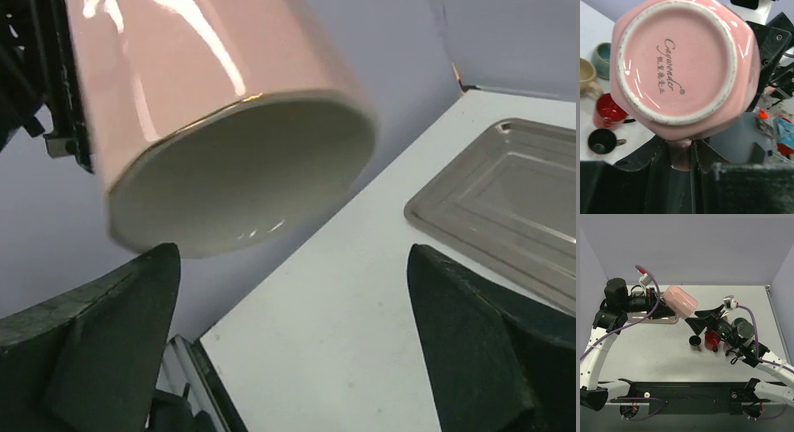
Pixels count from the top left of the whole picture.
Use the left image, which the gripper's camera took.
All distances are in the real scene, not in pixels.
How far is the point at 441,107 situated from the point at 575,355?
3.039 ft

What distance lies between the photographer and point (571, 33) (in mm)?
634

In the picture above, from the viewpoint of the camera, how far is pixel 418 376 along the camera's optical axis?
525 mm

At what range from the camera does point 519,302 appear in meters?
0.093

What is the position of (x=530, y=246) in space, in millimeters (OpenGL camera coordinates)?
(303, -38, -556)

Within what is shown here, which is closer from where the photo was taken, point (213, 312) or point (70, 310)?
point (70, 310)

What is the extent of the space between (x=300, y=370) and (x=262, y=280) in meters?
0.264

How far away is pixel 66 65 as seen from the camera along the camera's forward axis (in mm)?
210

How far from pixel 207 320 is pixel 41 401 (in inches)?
31.08

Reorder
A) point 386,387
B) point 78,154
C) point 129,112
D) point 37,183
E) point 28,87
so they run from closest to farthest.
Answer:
point 129,112, point 78,154, point 28,87, point 386,387, point 37,183

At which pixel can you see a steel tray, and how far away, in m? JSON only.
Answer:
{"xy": [560, 211], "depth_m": 0.568}

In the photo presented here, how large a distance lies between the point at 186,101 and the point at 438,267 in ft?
0.249

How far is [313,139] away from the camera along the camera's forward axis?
0.463 ft

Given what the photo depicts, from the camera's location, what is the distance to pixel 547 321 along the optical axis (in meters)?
0.082

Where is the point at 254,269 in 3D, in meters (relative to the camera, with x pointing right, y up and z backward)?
(-0.061, -0.098, -0.843)

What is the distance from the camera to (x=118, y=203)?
122 mm

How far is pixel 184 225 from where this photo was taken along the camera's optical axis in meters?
0.153

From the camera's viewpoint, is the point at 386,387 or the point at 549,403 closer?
the point at 549,403
